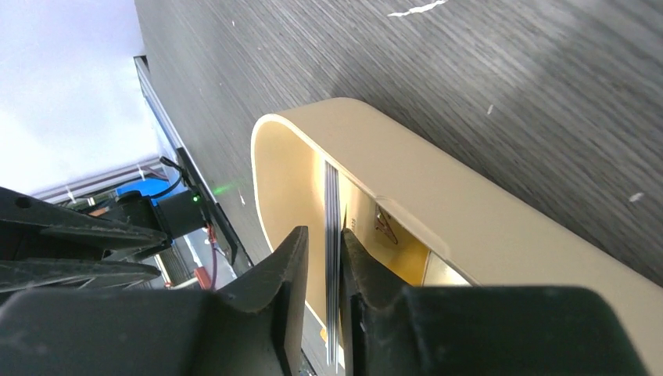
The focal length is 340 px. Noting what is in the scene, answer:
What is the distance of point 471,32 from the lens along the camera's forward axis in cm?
10.0

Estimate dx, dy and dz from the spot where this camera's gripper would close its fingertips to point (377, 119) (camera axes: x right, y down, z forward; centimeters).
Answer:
(2.3, -4.7, -1.6)

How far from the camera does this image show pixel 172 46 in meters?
0.379

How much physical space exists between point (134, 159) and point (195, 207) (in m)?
0.391

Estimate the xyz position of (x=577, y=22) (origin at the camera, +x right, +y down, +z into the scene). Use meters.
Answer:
(0.059, -0.040, 0.079)

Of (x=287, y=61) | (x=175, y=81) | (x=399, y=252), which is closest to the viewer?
(x=399, y=252)

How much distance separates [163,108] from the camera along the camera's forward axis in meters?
0.560

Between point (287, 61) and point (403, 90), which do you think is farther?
point (287, 61)

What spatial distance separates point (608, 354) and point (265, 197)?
0.530 ft

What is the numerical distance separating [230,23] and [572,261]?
238 millimetres

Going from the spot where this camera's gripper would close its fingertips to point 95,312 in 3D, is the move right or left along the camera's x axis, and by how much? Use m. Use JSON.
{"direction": "left", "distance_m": 0.019}

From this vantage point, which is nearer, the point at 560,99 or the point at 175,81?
the point at 560,99

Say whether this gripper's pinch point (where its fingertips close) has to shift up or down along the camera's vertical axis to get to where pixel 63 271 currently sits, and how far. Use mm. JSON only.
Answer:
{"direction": "down", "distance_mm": 27}

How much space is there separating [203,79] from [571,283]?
0.331 meters

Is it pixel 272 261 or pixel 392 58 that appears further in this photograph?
pixel 392 58

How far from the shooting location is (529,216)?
0.097 m

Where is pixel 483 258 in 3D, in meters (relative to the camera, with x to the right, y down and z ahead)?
(0.038, 0.016, 0.083)

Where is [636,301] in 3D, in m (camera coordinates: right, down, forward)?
(0.073, 0.026, 0.079)

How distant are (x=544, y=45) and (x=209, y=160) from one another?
1.303 ft

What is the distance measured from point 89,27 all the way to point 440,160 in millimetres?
635

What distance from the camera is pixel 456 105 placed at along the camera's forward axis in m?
0.113

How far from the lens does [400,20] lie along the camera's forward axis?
11.9 cm

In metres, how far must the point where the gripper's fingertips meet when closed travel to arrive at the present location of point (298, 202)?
0.044

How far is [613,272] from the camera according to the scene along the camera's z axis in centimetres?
8.5

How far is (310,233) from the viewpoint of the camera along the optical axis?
0.640 feet

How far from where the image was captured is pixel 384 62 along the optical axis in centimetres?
13.2

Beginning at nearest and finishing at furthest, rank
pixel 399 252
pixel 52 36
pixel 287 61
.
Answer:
1. pixel 399 252
2. pixel 287 61
3. pixel 52 36
